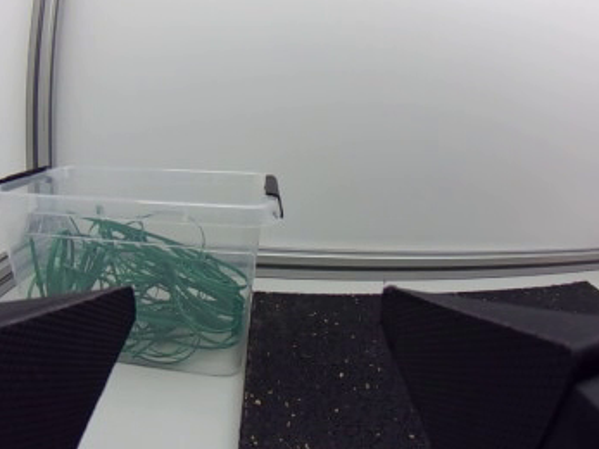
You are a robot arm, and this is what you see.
### Which one is more in the foreground, the surface at 114,413 or the surface at 119,159?
the surface at 114,413

### Check if the surface at 221,441 is closer to camera than the surface at 349,159.
yes

### Identify whichever of the surface at 104,415 and the surface at 6,75 lies farther from the camera.
the surface at 6,75

### What's the distance to the surface at 313,259 from the camera position?
61.8 centimeters

